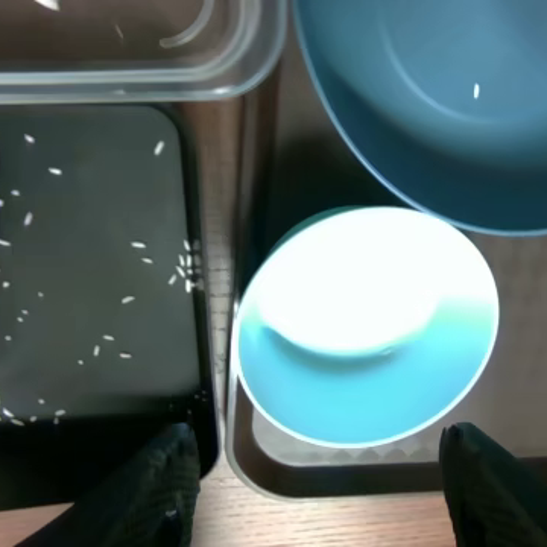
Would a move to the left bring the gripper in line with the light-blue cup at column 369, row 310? no
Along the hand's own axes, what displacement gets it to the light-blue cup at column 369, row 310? right: 2.7 cm / down: 6.1 cm / forward: 15.7 cm
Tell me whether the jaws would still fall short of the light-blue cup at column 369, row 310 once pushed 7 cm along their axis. yes
